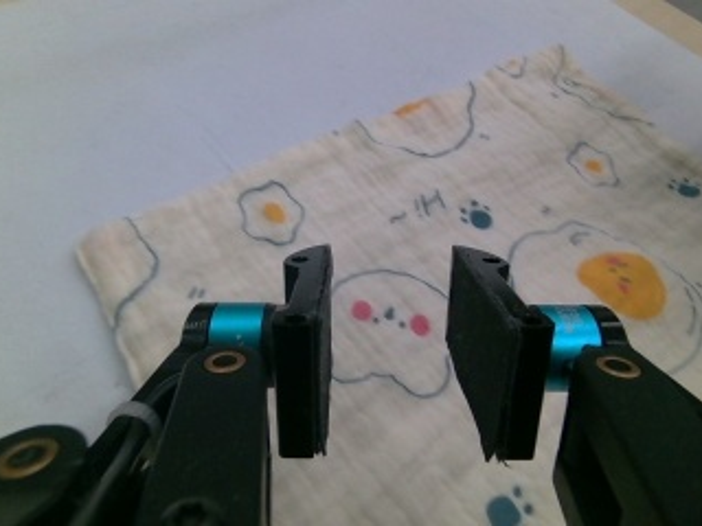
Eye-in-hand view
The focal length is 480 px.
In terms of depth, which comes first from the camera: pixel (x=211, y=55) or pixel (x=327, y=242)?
pixel (x=327, y=242)

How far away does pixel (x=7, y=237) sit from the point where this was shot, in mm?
169

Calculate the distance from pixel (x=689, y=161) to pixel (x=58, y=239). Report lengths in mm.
312

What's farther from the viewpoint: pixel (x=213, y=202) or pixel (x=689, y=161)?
pixel (x=689, y=161)

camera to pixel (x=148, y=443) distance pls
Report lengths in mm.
62

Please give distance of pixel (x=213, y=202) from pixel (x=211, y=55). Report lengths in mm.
96

